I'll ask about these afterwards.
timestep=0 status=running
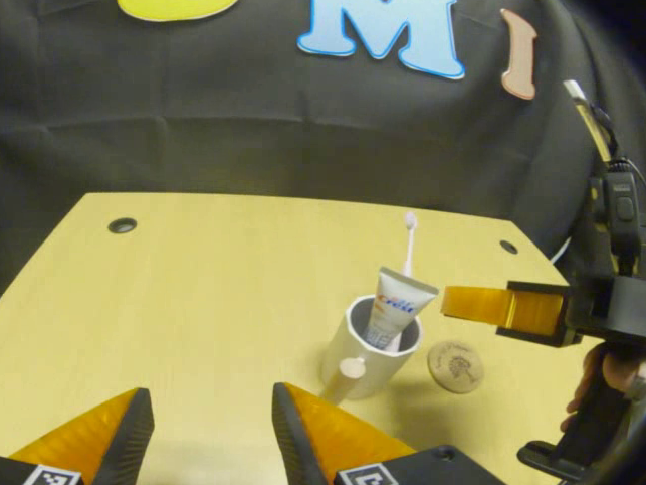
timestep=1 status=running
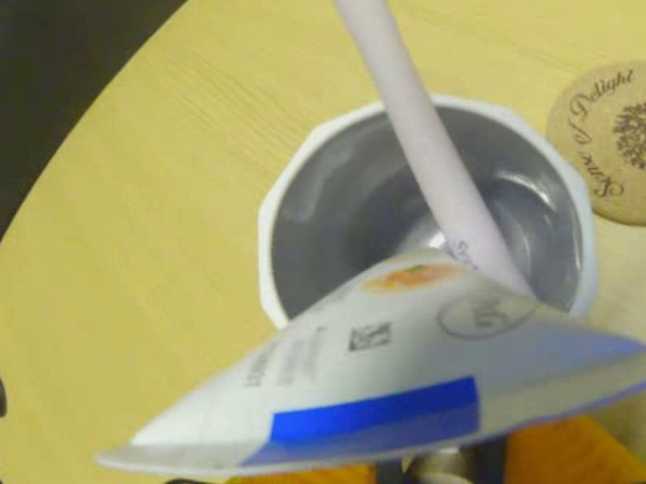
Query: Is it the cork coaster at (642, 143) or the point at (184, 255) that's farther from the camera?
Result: point at (184, 255)
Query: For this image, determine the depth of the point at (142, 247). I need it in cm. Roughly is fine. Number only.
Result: 39
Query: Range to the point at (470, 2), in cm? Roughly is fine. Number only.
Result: 30
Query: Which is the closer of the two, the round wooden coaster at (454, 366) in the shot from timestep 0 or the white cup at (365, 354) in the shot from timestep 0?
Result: white cup
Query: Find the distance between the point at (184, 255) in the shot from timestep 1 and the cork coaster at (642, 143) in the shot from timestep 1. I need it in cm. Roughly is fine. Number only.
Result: 34
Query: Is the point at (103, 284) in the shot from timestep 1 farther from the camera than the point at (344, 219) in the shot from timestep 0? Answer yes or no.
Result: no
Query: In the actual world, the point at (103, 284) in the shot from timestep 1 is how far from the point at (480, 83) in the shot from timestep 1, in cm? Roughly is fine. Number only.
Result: 38
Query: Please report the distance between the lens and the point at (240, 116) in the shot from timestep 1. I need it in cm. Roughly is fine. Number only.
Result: 37
